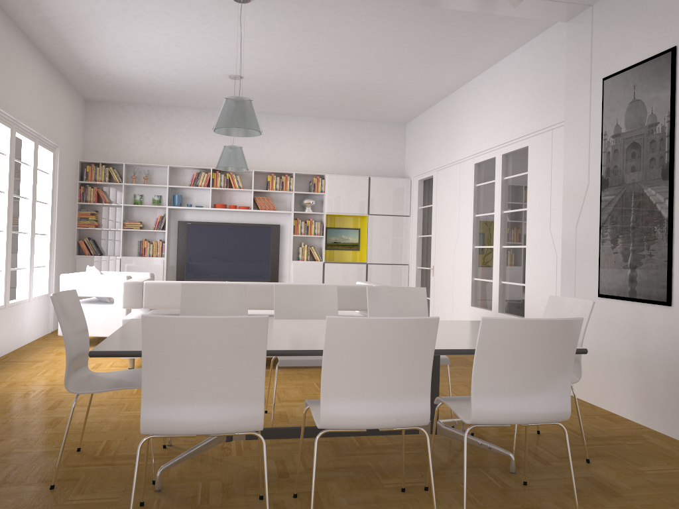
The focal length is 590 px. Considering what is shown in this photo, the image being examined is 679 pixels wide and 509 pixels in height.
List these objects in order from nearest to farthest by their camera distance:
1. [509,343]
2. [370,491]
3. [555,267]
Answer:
1. [509,343]
2. [370,491]
3. [555,267]

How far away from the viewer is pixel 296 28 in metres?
6.12

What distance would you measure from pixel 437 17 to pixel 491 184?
2.27m

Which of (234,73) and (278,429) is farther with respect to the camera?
(234,73)

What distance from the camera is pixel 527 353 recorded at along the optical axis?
2.52m

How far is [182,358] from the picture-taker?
2.24m

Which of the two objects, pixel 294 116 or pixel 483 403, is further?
pixel 294 116

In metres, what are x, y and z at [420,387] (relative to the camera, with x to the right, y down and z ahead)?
(0.34, 0.61, 2.47)

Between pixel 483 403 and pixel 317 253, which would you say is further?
pixel 317 253

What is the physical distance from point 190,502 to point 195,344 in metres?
0.97

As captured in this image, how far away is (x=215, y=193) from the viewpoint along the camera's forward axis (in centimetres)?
974

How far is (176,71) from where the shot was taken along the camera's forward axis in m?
7.76

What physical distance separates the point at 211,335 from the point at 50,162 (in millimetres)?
6557

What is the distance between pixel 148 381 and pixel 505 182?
543cm

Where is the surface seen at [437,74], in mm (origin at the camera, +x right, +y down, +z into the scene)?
(1257, -2155, 7556)

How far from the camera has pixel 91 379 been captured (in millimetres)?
3171

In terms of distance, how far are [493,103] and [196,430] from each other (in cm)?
593

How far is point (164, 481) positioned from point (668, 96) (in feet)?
13.1

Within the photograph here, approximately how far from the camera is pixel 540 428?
4.07 meters

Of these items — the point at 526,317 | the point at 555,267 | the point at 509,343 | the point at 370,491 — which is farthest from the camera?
the point at 526,317

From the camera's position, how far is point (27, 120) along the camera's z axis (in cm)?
666

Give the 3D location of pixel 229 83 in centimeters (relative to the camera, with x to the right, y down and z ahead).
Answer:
(-154, -222, 822)

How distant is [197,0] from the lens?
18.1 ft
